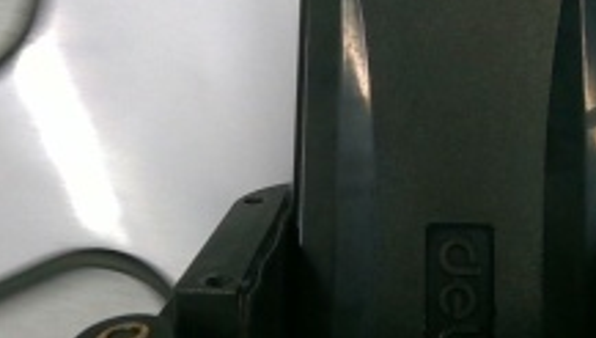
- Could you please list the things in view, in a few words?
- Dark object with raised lettering, black bracket-like part, dark cable, pale shiny surface
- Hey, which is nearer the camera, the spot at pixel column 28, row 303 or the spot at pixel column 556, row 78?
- the spot at pixel column 556, row 78
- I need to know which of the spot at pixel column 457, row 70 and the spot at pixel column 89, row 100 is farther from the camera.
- the spot at pixel column 89, row 100
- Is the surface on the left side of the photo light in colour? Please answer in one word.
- Yes
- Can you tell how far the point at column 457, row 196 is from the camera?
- about 7.5 cm
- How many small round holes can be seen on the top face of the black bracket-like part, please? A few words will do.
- Two holes
